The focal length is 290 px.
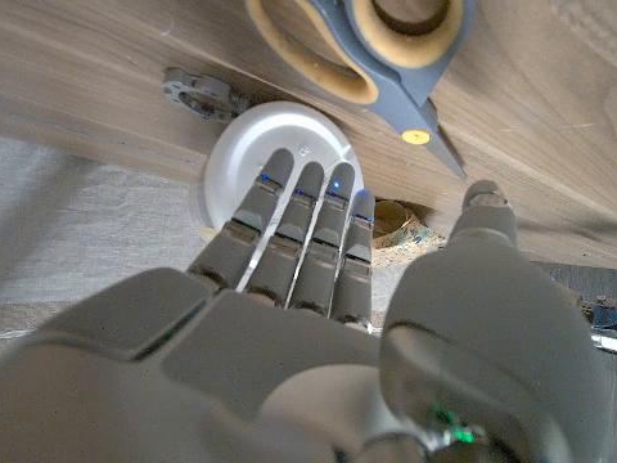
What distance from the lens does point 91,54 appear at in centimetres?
20.6

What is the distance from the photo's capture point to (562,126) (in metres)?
0.142

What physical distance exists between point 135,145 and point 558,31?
47.4cm

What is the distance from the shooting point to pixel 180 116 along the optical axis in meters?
0.278

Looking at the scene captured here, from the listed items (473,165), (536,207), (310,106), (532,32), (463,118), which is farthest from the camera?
(536,207)

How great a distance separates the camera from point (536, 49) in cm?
10.3

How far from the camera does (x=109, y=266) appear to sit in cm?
66.5

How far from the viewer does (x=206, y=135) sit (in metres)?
0.315

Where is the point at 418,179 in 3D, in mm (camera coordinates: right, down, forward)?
(117, -50, 288)

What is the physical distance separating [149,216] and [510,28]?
0.723 meters

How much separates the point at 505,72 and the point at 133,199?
0.724 m

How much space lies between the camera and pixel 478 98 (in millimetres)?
140

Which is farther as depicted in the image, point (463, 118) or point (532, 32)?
point (463, 118)

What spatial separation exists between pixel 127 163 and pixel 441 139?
2.024ft

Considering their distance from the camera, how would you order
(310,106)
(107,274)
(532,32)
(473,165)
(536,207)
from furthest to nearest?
1. (107,274)
2. (536,207)
3. (473,165)
4. (310,106)
5. (532,32)

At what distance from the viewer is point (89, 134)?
429 mm

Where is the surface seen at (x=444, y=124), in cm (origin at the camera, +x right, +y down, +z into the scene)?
(8.6, -6.2, 17.2)

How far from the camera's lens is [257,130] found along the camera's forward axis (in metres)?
0.179

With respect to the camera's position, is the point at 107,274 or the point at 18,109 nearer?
the point at 18,109

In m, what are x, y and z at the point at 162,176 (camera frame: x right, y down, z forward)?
(-0.306, -0.107, 0.674)

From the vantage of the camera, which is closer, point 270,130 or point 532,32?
point 532,32

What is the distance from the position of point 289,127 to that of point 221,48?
0.051m

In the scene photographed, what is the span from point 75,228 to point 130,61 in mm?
574
